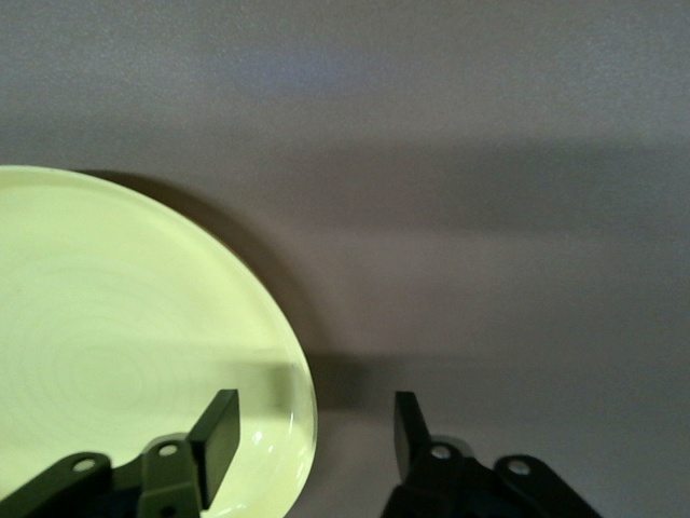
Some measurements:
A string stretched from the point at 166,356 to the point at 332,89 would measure 12.3 cm.
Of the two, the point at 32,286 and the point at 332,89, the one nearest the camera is the point at 332,89.
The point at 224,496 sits 18.4 cm from the camera.
